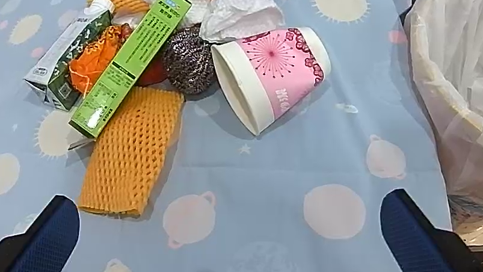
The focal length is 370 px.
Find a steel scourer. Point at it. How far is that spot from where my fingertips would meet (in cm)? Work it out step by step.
Where the fingertips would meet: pixel (226, 182), depth ≈ 13.1 cm
Steel scourer: pixel (187, 67), depth ≈ 32.4 cm
Forward = object depth - fingertip depth = 32.4 - 13.1 = 19.3 cm
Right of the fingertips ≈ -3.4 cm
Down from the fingertips ≈ -5.1 cm
Distance = √(forward² + right² + down²) = √(19.3² + (-3.4)² + (-5.1)²) = 20.2 cm
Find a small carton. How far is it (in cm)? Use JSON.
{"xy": [65, 66], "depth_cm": 35.2}
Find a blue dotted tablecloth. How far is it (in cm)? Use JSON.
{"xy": [256, 237], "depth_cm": 25.2}
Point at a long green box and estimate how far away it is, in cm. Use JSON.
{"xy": [132, 62], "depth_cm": 31.1}
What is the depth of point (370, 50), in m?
0.346
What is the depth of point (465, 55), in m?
0.407
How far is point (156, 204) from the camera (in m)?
0.283
